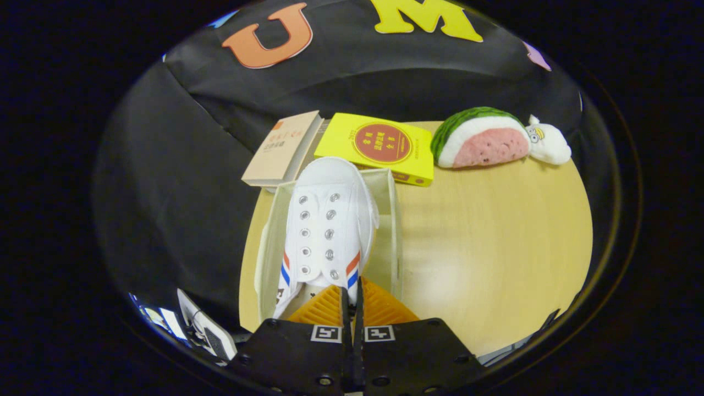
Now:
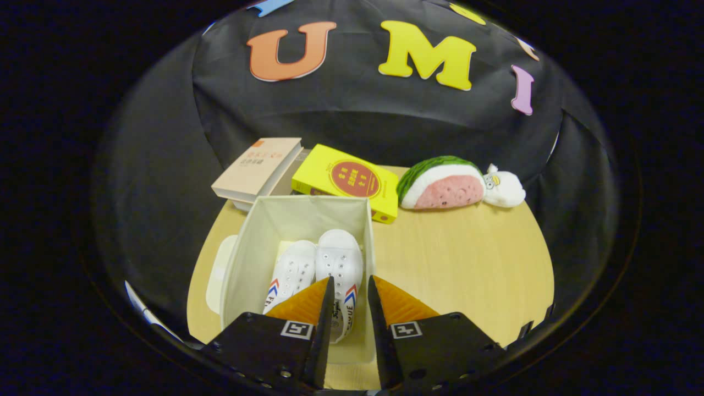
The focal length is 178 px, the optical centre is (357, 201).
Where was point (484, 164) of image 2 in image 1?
[523, 114]
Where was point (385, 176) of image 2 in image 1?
[416, 133]
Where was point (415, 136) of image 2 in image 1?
[441, 88]
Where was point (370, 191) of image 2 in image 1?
[401, 152]
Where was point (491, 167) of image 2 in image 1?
[532, 118]
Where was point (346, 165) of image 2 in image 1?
[370, 129]
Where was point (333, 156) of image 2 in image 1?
[355, 122]
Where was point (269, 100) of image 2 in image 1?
[274, 83]
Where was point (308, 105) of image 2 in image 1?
[316, 77]
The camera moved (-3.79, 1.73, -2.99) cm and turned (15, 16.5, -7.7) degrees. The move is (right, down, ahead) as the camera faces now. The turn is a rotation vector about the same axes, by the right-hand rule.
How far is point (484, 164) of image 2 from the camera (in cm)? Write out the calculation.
Same point in image 1: (523, 114)
Lens distortion: too large to triangulate
Estimated depth ≈ 65.7 cm
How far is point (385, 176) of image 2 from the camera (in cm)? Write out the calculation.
Same point in image 1: (416, 133)
Lens distortion: too large to triangulate
Estimated depth ≈ 51.7 cm
